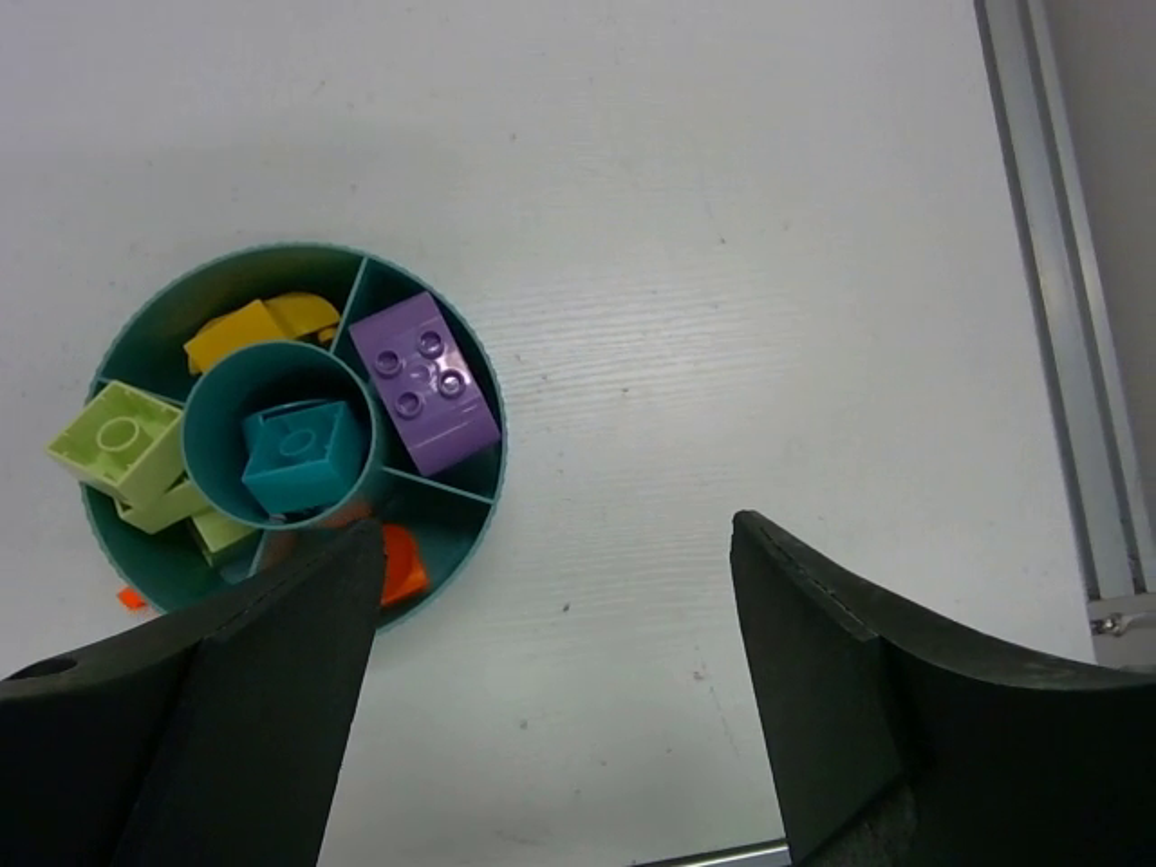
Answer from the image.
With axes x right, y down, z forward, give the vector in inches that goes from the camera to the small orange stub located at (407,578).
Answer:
(-2.7, 2.2, 11.1)
